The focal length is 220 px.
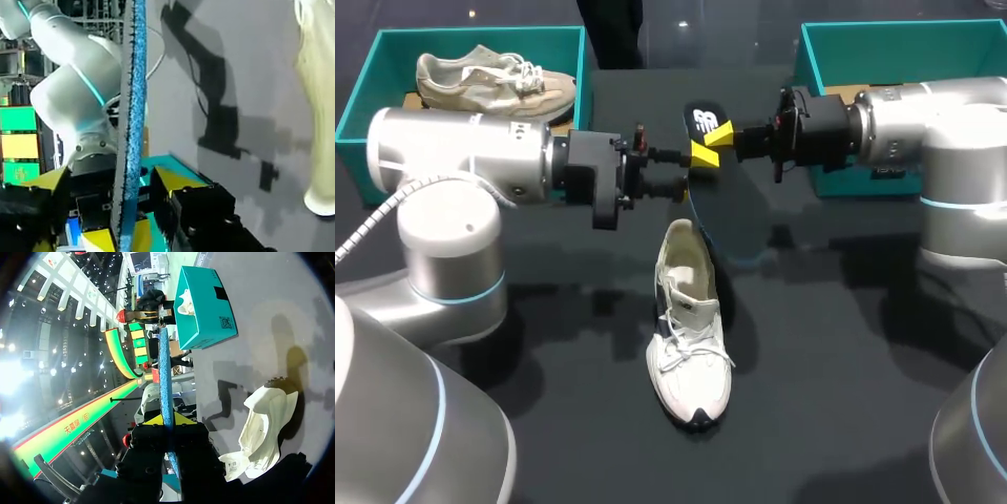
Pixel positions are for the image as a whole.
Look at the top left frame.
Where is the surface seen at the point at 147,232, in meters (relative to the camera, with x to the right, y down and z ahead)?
(-0.010, 0.074, 0.142)

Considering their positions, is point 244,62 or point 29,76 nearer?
point 244,62

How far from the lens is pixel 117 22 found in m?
2.19

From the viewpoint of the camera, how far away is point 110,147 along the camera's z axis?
283 mm

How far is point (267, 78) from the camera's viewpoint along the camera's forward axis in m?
0.32

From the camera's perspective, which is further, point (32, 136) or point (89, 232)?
point (32, 136)

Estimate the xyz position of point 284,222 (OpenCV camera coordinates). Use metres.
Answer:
(0.187, 0.153, 0.289)

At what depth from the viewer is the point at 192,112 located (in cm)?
57.1

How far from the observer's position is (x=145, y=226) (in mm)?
145

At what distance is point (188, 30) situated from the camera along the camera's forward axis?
0.53 meters

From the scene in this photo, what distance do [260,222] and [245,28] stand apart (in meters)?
0.33

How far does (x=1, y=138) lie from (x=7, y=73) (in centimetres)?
511.4

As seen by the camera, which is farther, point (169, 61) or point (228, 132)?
point (169, 61)

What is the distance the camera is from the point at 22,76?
1914mm

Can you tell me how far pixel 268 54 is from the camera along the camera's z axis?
0.997 ft

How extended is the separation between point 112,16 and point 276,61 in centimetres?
233.3

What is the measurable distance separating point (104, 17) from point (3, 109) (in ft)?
17.80
